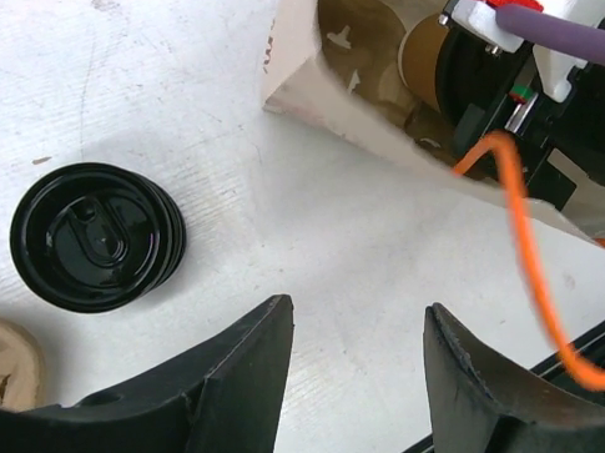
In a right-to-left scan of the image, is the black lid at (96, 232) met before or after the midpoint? after
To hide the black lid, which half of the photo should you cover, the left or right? left
